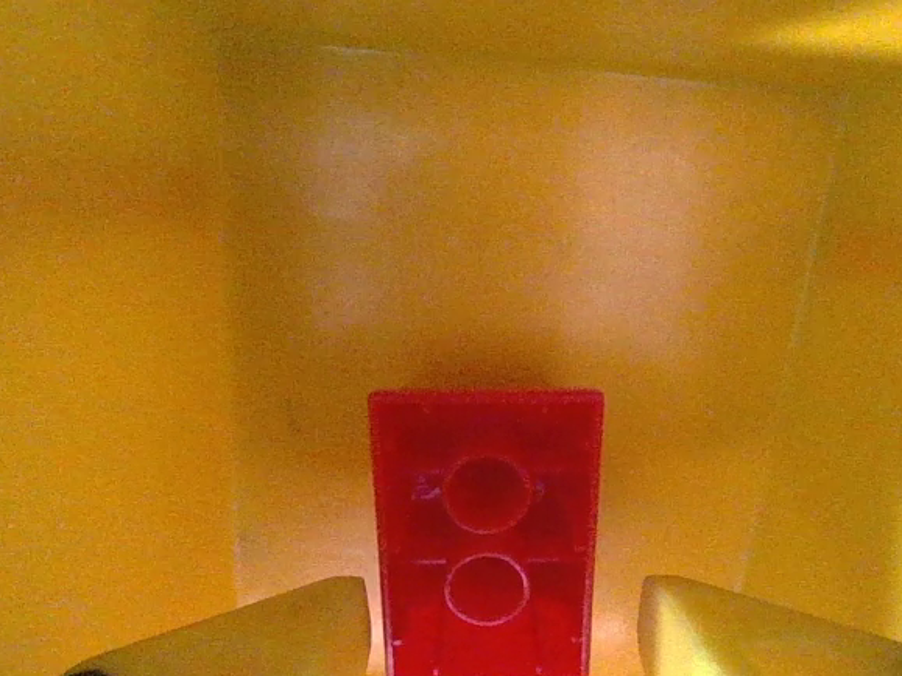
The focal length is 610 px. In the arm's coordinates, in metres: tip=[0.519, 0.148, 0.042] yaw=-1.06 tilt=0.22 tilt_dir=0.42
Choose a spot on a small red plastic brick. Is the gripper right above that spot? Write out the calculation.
Small red plastic brick: pixel (488, 469)
Going straight down, the gripper lands at: (503, 598)
Offset right in the picture ≈ -0.002 m
Offset up in the picture ≈ 0.021 m
Picture right, in the arm's axes = (cos(yaw), sin(yaw)) = (cos(-1.06), sin(-1.06)) = (0.489, -0.872)
Picture up, in the arm's axes = (-sin(yaw), cos(yaw)) = (0.872, 0.489)
Move = offset right × picture right + offset up × picture up = -0.002 × (0.489, -0.872) + 0.021 × (0.872, 0.489) = (0.017, 0.012) m
New position = tip + move = (0.519, 0.148) + (0.017, 0.012) = (0.536, 0.160) m
Distance to move = √(0.017² + 0.012²) = 0.021 m
Lined up (within 0.02 m)? 0.021 ≥ 0.02, so no
